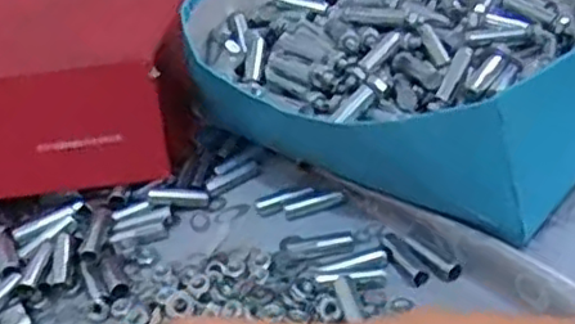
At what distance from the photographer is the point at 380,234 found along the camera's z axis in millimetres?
466

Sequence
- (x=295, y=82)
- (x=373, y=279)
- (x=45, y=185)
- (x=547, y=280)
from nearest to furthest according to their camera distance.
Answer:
1. (x=547, y=280)
2. (x=373, y=279)
3. (x=295, y=82)
4. (x=45, y=185)

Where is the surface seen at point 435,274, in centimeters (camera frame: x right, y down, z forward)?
(8.2, 6.2, 42.3)

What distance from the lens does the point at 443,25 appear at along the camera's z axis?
0.520m

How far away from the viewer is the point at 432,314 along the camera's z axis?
0.292m

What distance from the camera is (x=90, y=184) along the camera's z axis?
0.535 m

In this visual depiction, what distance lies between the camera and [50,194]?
1.801ft

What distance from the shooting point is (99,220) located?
1.690 ft

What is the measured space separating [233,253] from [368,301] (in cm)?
10.0

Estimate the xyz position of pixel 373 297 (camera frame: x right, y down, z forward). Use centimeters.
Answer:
(4.8, 7.4, 42.1)

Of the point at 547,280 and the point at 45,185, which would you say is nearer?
the point at 547,280

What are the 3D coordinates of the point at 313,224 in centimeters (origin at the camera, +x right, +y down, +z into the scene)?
(1.7, 3.9, 48.5)

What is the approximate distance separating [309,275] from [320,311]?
2.7 cm

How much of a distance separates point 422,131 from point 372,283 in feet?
0.296

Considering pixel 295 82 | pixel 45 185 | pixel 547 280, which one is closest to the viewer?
pixel 547 280

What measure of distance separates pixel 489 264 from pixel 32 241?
28.5 cm

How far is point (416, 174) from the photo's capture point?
1.390 ft

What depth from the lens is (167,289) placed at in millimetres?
458

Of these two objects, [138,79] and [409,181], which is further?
[138,79]

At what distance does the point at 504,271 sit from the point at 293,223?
143 millimetres

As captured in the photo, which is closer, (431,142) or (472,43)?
(431,142)

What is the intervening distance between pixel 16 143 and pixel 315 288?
0.239 m

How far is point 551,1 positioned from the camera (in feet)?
1.786
